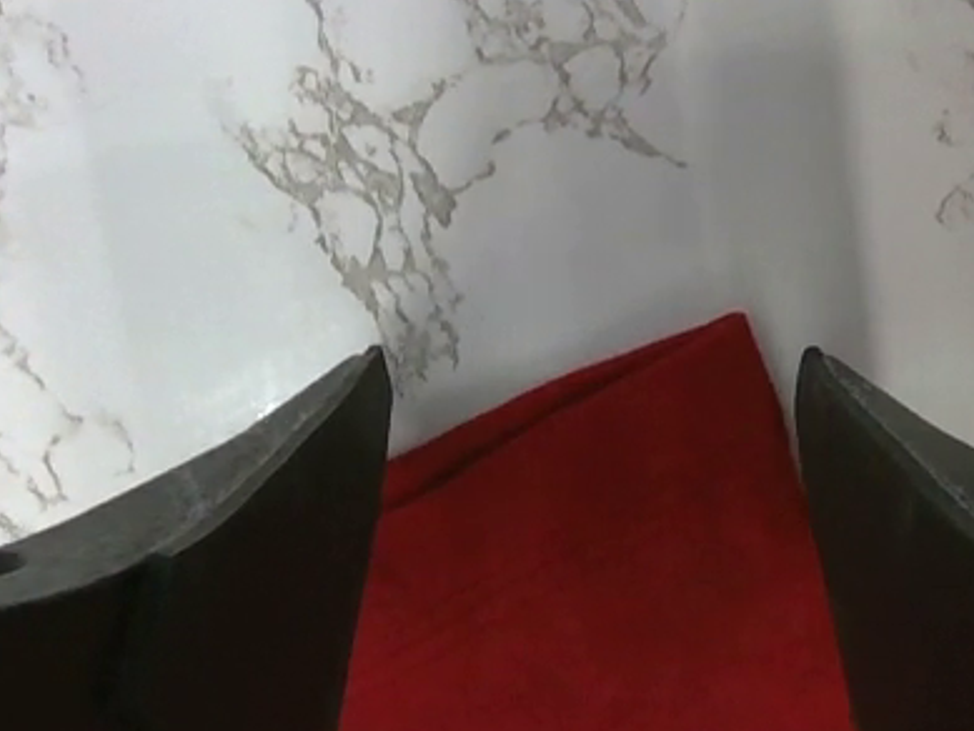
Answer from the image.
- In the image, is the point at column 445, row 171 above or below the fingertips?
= above
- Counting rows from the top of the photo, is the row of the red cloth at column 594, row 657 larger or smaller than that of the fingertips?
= larger
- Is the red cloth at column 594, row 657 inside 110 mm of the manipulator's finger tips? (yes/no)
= yes
